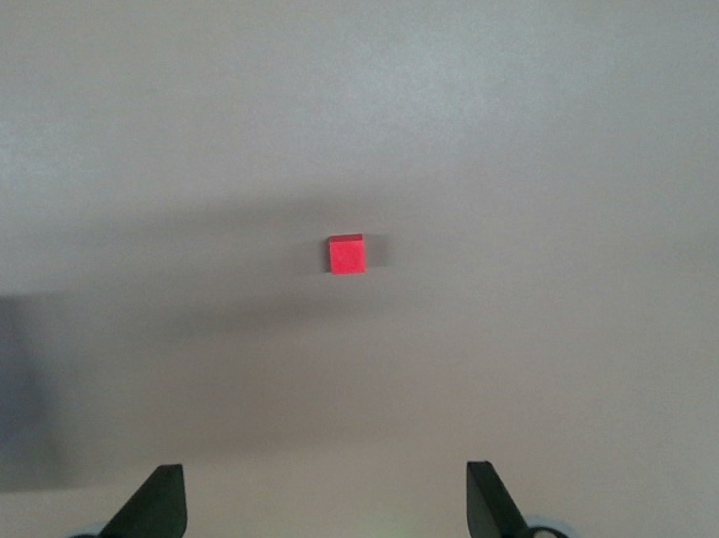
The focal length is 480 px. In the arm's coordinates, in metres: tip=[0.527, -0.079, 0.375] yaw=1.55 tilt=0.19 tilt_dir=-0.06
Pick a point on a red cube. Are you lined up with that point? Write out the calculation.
Red cube: pixel (346, 247)
Where the gripper would land: (346, 255)
Error right in the picture ≈ 0.000 m
Error up in the picture ≈ 0.008 m
Picture right, in the arm's axes = (cos(yaw), sin(yaw)) = (cos(1.55), sin(1.55)) = (0.021, 1.000)
Picture up, in the arm's axes = (-sin(yaw), cos(yaw)) = (-1.000, 0.021)
Move = error right × picture right + error up × picture up = 0.000 × (0.021, 1.000) + 0.008 × (-1.000, 0.021) = (-0.008, 0.000) m
Target = tip + move = (0.527, -0.079) + (-0.008, 0.000) = (0.519, -0.079) m
Distance to move = √((-0.008)² + 0.000²) = 0.008 m
Lined up (within 0.02 m)? 0.008 < 0.02, so yes
